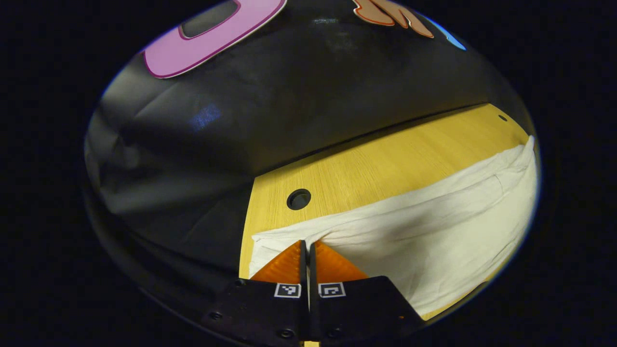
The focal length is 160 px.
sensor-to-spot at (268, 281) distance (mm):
71
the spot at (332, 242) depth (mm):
153
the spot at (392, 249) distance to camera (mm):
123
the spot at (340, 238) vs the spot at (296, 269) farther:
spot at (340, 238)
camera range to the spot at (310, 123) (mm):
258
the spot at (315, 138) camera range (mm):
290
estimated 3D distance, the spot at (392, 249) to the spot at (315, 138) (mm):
248
